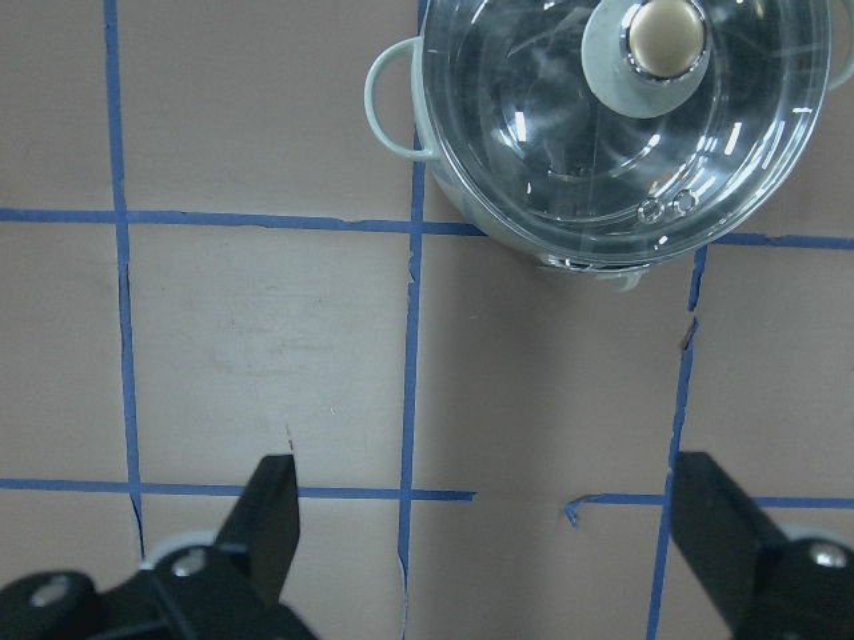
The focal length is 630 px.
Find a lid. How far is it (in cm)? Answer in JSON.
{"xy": [618, 130], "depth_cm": 45.2}
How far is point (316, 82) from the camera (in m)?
0.487
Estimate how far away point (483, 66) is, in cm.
41.1
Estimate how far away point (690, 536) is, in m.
0.133
